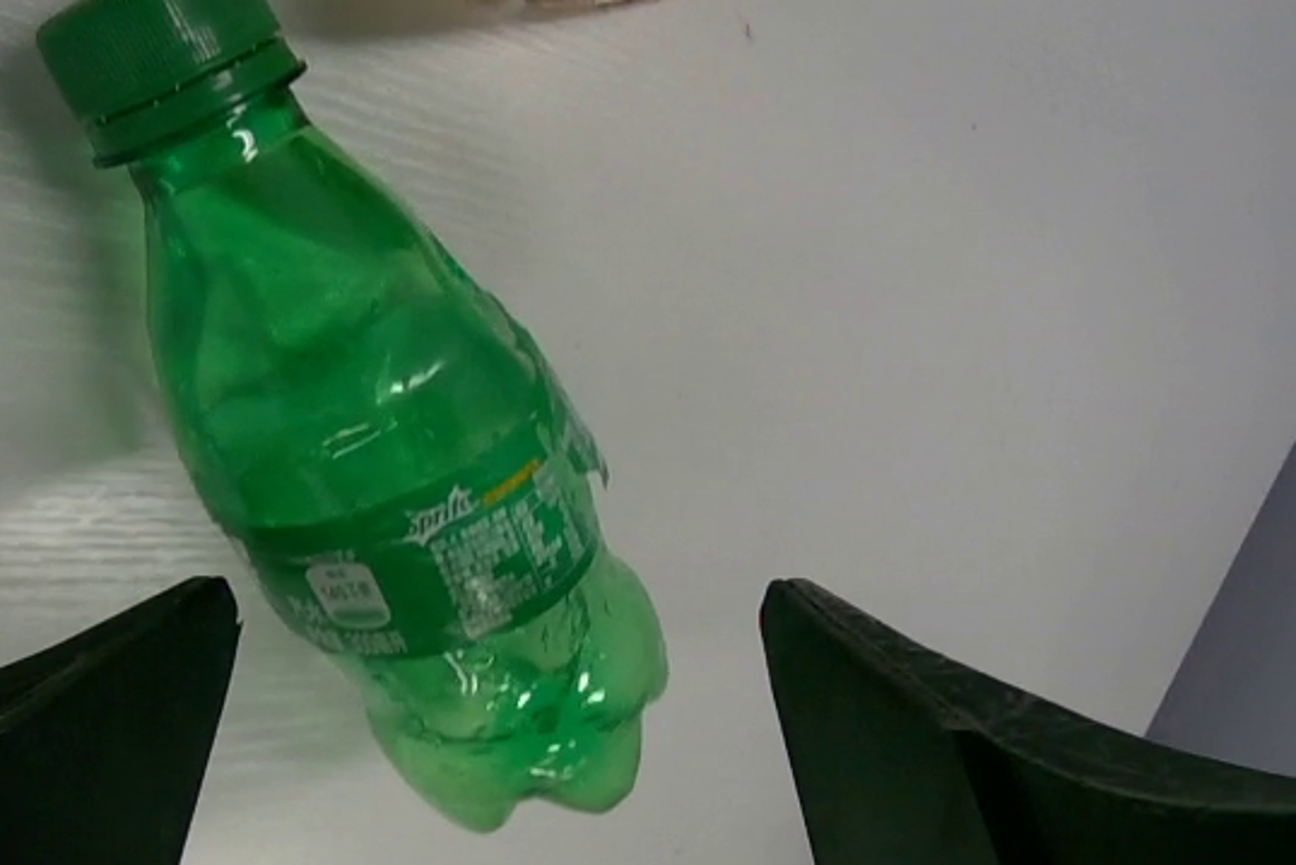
the green bottle real width	5.4 cm
the green bottle depth (from camera)	13.4 cm
max dimension of the green bottle	16.0 cm
